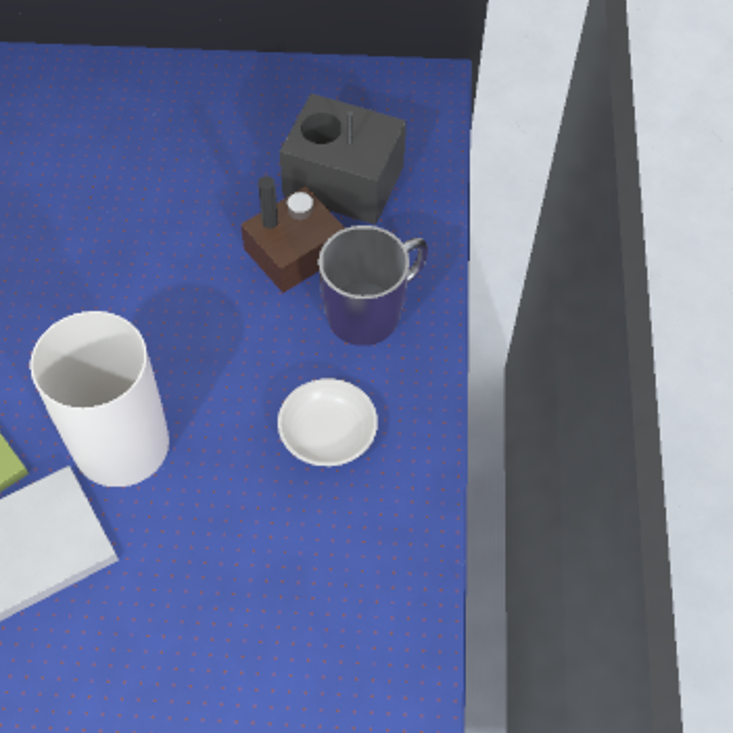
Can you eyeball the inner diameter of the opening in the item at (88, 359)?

About 88 millimeters

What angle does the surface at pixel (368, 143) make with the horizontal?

About 0 deg

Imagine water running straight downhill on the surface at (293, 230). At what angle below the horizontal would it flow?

About 1 deg

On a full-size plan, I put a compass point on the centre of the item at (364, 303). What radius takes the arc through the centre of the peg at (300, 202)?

About 113 millimeters

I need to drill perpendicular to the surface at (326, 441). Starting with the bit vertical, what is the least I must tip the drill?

About 1 deg

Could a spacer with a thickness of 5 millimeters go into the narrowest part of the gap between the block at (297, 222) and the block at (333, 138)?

Yes

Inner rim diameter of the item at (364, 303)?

About 75 millimeters

